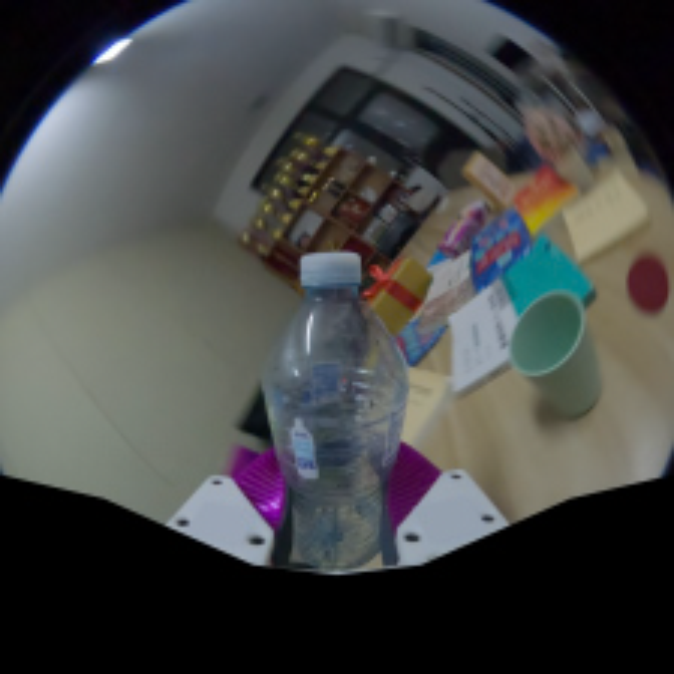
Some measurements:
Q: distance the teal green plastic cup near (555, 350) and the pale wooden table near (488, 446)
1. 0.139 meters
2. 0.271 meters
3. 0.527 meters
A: 1
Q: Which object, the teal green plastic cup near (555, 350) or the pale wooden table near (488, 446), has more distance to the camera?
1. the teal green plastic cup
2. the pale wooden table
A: 2
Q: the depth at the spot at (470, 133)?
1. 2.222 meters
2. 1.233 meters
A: 1
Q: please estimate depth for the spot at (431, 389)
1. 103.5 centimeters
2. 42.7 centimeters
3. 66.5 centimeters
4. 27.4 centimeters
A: 2
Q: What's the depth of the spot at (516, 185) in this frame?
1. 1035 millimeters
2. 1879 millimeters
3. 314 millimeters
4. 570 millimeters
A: 4
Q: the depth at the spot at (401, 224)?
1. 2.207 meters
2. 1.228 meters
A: 1
